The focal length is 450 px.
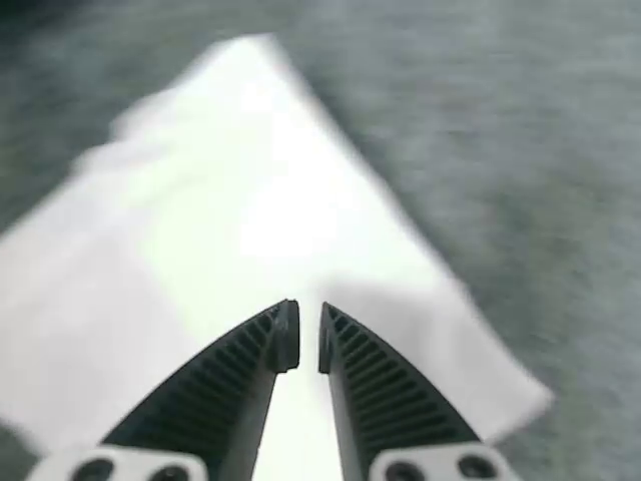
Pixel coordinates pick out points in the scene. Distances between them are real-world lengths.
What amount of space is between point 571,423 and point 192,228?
7.28 inches

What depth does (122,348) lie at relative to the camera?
0.570 ft

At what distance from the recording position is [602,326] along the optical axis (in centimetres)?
19.7

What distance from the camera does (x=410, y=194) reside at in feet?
0.576

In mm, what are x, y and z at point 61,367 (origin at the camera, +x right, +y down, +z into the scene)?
(-102, 48, 172)

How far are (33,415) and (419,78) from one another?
19.5 cm

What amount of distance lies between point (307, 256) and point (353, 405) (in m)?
0.088

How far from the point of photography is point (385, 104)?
168mm

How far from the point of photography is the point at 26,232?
0.530ft

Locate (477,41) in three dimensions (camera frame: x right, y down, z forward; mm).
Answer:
(54, -74, 167)

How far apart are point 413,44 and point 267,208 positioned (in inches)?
3.15

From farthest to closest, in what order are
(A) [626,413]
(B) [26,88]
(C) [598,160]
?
(A) [626,413]
(C) [598,160]
(B) [26,88]

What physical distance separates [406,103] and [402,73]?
1.1 cm

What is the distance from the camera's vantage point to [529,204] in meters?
0.182

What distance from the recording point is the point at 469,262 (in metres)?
0.184

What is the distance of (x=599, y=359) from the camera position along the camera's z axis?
0.199 m

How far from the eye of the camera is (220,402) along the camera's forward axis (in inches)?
3.56

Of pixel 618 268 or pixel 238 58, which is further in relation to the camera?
pixel 618 268

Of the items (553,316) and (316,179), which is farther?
(553,316)

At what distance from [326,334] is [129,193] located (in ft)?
0.304

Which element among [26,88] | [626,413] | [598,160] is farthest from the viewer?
[626,413]

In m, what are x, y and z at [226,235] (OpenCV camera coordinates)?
(-0.039, -0.002, 0.170)

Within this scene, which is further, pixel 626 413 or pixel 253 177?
pixel 626 413
